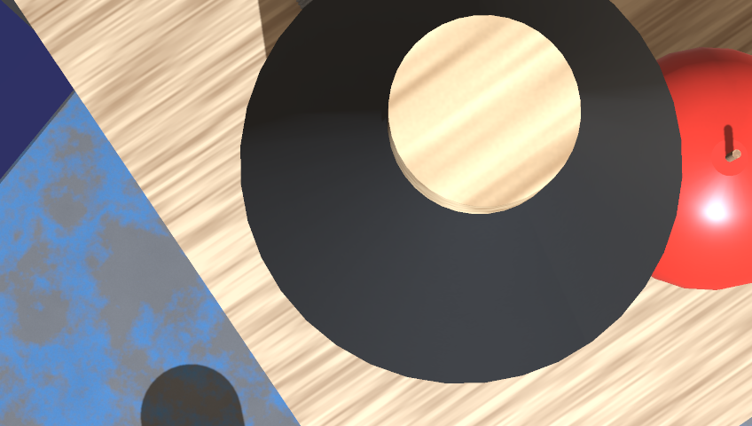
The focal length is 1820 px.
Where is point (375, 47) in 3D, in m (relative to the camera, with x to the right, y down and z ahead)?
(0.000, -0.030, 0.324)

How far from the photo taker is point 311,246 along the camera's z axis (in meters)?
0.34

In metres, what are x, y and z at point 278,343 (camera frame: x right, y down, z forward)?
(-0.032, 0.042, 0.590)

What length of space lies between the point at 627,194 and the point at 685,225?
0.20 m

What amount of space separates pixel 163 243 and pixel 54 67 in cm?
77.3

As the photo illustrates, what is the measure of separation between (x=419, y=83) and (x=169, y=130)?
321 mm

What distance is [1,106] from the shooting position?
1.76 m

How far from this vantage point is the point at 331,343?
0.59m

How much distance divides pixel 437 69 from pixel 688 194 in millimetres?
258

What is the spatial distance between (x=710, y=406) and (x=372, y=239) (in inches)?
11.52

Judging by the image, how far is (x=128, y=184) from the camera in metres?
1.03

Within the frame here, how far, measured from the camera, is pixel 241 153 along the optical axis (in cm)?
36.0

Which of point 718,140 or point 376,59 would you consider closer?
point 376,59

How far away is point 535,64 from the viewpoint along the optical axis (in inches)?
11.14

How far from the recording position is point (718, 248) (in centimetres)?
53.2

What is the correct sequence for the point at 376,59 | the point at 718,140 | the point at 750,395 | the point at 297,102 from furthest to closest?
the point at 750,395 → the point at 718,140 → the point at 297,102 → the point at 376,59

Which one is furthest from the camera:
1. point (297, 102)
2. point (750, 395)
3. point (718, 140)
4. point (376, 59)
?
point (750, 395)

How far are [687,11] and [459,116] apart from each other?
0.33 m

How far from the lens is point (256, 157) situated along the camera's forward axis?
1.161 feet

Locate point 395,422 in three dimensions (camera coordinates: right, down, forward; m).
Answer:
(0.006, 0.068, 0.588)

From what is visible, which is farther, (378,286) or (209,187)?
(209,187)

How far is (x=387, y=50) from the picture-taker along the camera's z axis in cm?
31.9
